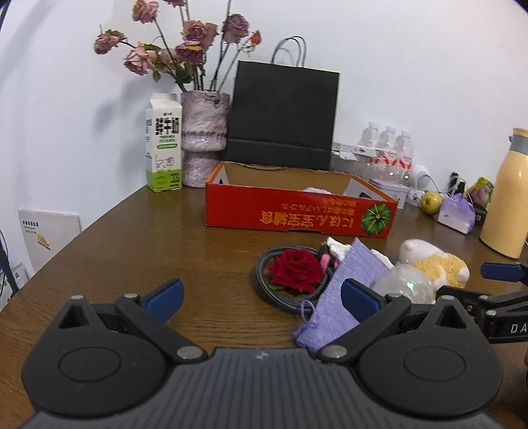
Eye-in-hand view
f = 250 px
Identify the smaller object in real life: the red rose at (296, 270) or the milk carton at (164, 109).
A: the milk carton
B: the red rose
B
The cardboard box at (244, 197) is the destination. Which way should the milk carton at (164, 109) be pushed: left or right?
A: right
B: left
A
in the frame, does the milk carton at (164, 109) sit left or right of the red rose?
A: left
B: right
A
